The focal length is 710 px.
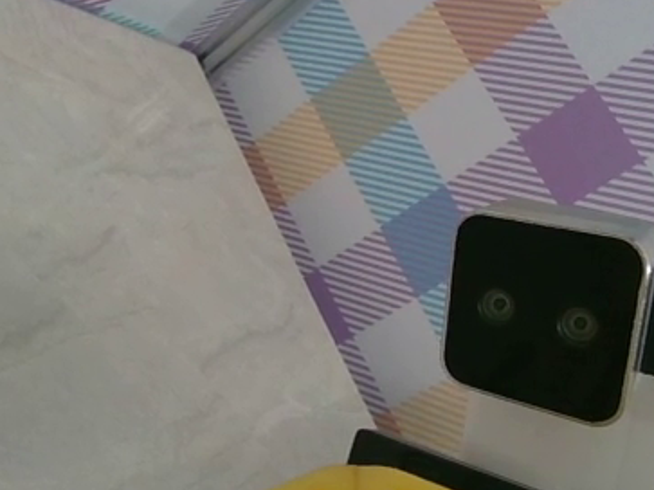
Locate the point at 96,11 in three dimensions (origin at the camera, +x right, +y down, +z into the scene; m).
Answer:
(-0.235, -0.238, 0.724)

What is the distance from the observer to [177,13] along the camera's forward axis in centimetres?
78.9

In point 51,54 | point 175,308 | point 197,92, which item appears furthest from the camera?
point 197,92

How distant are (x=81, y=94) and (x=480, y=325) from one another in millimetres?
531

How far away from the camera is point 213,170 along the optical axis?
0.713 m

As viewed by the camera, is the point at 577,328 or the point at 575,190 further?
the point at 575,190

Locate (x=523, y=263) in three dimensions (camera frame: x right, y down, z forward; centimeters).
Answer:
(4.2, 0.4, 14.9)

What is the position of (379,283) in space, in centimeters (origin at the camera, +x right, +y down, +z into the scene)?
(5.8, 4.2, 77.8)

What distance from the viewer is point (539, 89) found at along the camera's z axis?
699 mm

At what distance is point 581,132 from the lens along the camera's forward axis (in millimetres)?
678

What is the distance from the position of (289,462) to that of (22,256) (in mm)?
255

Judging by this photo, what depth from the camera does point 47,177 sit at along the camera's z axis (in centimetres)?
51.6

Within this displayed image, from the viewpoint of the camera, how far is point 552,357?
0.149 meters

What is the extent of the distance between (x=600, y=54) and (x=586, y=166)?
109 mm

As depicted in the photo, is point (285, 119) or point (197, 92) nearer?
point (197, 92)

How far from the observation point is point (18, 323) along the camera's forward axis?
16.94 inches

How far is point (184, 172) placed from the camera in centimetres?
67.0

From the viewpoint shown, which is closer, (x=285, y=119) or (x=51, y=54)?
(x=51, y=54)

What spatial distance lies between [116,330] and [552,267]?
0.397 metres

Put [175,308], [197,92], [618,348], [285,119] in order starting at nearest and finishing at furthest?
[618,348] → [175,308] → [197,92] → [285,119]

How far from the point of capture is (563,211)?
15.6 cm

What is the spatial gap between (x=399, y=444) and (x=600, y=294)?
60 mm

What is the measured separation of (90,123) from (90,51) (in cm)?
9.7
